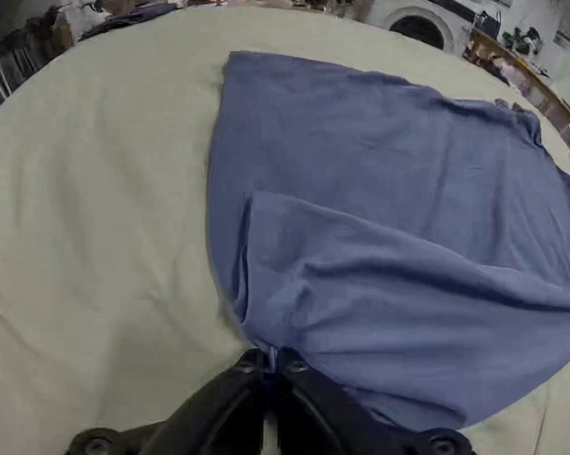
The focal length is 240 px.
**what is distance of pixel (76, 104) to the camera
a. 19.2 centimetres
b. 31.9 centimetres**
a

**Is pixel (393, 205) set back farther from the camera than pixel (331, 49)?
a. No
b. Yes**
a

**What's the camera depth reading for pixel (384, 56)?
a. 35.6 centimetres
b. 7.4 centimetres
c. 3.4 centimetres
d. 16.2 centimetres**
a

**distance from camera to pixel (406, 342)?
a. 92.4 centimetres
b. 23.2 centimetres
c. 46.3 centimetres
d. 11.6 centimetres**
d

**Can you tell if pixel (121, 81) is closer to the camera than pixel (451, 296)?
a. No
b. Yes**
a

**What is the distance between pixel (451, 296) and pixel (331, 49), measured point to point?
a. 39.4 centimetres
b. 19.4 centimetres**
a

